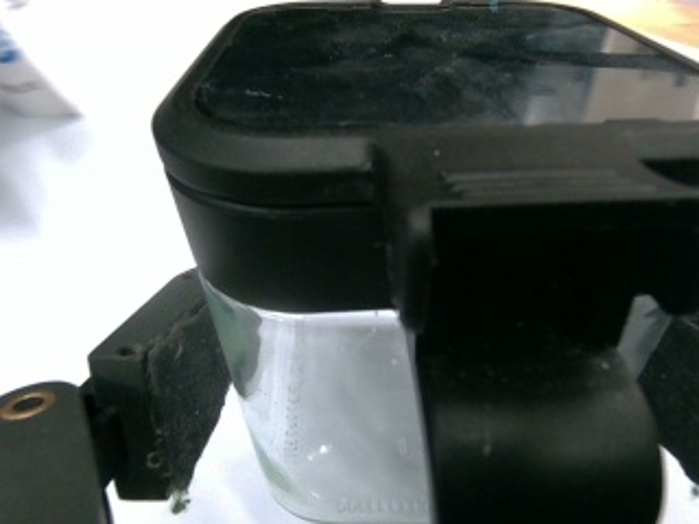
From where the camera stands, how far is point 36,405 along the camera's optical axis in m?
0.066

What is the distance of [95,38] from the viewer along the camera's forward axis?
1.093 feet

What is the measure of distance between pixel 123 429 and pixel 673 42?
0.353 meters

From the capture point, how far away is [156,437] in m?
0.070

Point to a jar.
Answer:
[359,435]

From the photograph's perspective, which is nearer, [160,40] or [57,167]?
[57,167]

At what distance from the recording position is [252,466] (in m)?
0.145

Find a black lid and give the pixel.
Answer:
(446, 99)

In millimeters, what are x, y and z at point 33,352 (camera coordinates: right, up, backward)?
(-115, -33, -181)

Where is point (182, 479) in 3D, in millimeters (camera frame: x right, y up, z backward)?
(-26, -34, -77)

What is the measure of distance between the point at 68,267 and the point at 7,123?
0.132m

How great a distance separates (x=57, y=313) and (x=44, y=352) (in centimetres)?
1.7

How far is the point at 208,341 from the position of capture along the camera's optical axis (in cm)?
8.3

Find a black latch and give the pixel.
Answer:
[564,252]

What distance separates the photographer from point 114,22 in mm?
344

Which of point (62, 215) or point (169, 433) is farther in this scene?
point (62, 215)

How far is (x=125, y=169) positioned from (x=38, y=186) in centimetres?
4.3

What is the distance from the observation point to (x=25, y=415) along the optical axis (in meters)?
0.063

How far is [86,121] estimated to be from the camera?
0.893 feet

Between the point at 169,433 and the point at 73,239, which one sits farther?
the point at 73,239
